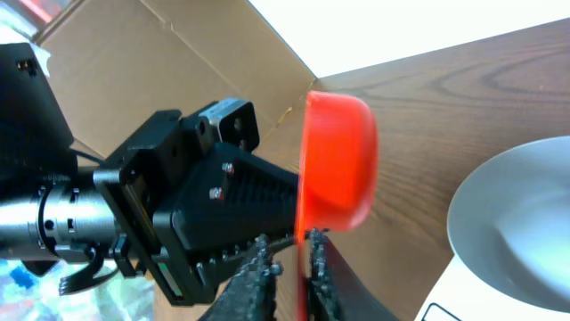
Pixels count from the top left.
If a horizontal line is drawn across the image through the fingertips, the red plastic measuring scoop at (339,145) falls above it.
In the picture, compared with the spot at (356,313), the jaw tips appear higher.
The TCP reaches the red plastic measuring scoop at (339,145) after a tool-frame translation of 2 cm to the right, 3 cm up and 2 cm forward.
